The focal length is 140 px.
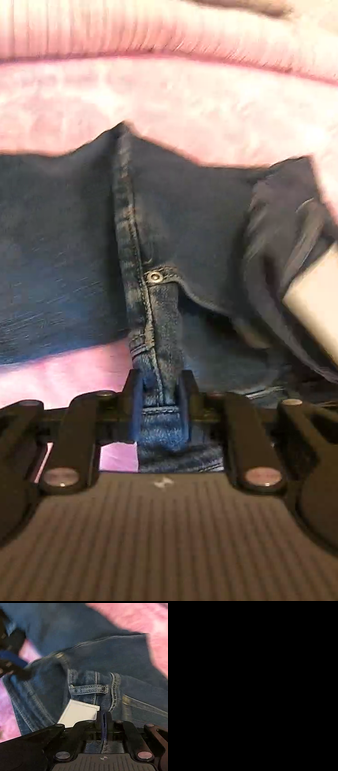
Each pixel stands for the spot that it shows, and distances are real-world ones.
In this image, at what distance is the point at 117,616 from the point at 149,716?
1.058ft

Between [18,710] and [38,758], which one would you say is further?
[18,710]

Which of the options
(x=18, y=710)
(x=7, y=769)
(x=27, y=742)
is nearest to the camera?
(x=7, y=769)

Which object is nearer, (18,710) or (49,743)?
(49,743)

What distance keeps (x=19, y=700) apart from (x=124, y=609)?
42.3 cm

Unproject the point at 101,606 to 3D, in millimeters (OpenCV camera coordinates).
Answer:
(50, -269, 406)

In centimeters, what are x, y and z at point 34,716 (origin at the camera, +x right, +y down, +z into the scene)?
(-8.4, 4.9, 22.2)

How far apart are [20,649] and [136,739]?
1.101 ft

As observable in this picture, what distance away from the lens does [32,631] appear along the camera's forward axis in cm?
32.2

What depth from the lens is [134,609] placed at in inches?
16.15

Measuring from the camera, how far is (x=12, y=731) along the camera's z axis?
0.246 metres

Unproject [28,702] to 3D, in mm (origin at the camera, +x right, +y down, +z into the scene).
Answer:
(-98, 27, 229)

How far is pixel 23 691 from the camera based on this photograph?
236 mm

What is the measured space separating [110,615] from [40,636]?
8.78 inches

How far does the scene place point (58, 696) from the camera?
0.233 m

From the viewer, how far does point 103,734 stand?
0.285 feet

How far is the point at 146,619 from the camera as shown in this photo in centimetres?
38.9

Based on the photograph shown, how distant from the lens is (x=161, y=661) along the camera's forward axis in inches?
12.59

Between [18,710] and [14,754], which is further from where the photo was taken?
[18,710]

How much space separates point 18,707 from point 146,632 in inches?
15.42

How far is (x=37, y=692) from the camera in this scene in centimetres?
23.4

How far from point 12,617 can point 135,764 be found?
1.316 feet

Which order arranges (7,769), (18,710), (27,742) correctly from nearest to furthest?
(7,769)
(27,742)
(18,710)
